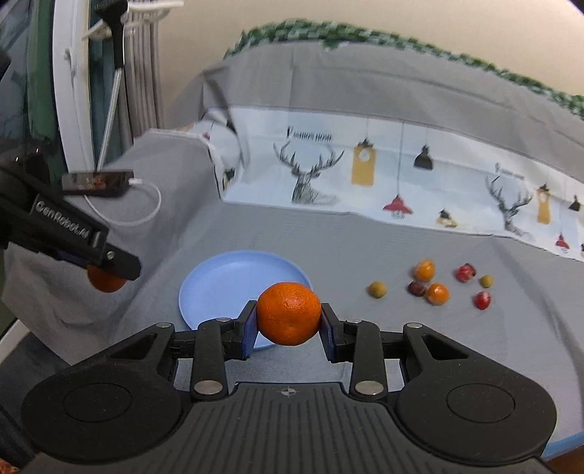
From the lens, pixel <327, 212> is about 649 mm away.
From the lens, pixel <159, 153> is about 491 mm away.
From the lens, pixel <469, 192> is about 639 mm away.
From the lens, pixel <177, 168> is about 499 mm away.
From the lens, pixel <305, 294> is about 125 mm away.
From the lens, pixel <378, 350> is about 75 mm away.
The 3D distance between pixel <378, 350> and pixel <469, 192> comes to 761 mm.
